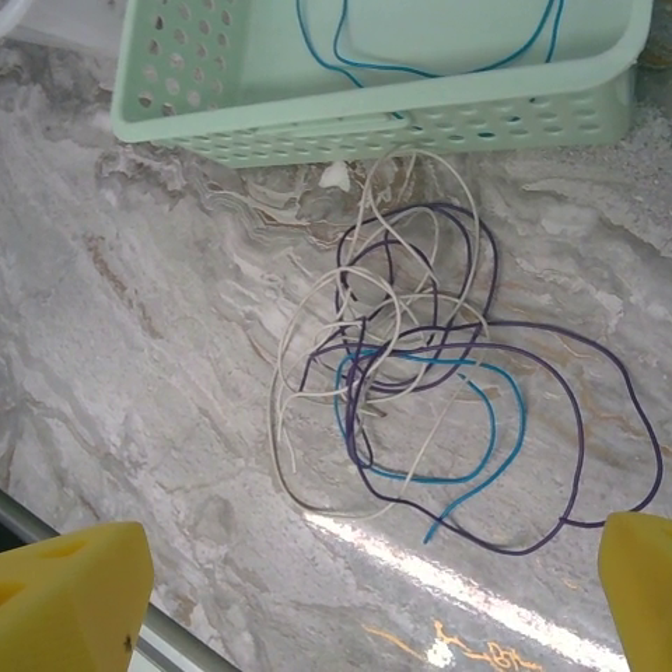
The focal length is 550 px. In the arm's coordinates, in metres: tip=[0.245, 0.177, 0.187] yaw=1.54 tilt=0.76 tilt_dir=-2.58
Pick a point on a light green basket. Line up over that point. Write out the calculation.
Light green basket: at (221, 83)
Spot straight below the gripper: (557, 468)
Gap right in the picture ≈ -0.177 m
Gap up in the picture ≈ 0.234 m
Picture right, in the arm's axes = (cos(yaw), sin(yaw)) = (cos(1.54), sin(1.54)) = (0.031, 1.000)
Picture up, in the arm's axes = (-sin(yaw), cos(yaw)) = (-1.000, 0.031)
Move = gap right × picture right + gap up × picture up = -0.177 × (0.031, 1.000) + 0.234 × (-1.000, 0.031) = (-0.239, -0.170) m
Target = tip + move = (0.245, 0.177) + (-0.239, -0.170) = (0.006, 0.007) m
Distance to move = √((-0.239)² + (-0.170)²) = 0.293 m
Lined up to begin with (within 0.02 m)? 0.293 ≥ 0.02, so no
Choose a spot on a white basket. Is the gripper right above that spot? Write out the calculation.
White basket: at (76, 24)
Spot straight below the gripper: (557, 468)
Gap right in the picture ≈ -0.252 m
Gap up in the picture ≈ 0.271 m
Picture right, in the arm's axes = (cos(yaw), sin(yaw)) = (cos(1.54), sin(1.54)) = (0.031, 1.000)
Picture up, in the arm's axes = (-sin(yaw), cos(yaw)) = (-1.000, 0.031)
Move = gap right × picture right + gap up × picture up = -0.252 × (0.031, 1.000) + 0.271 × (-1.000, 0.031) = (-0.279, -0.244) m
Target = tip + move = (0.245, 0.177) + (-0.279, -0.244) = (-0.034, -0.067) m
Distance to move = √((-0.279)² + (-0.244)²) = 0.371 m
Lined up (within 0.02 m)? 0.371 ≥ 0.02, so no
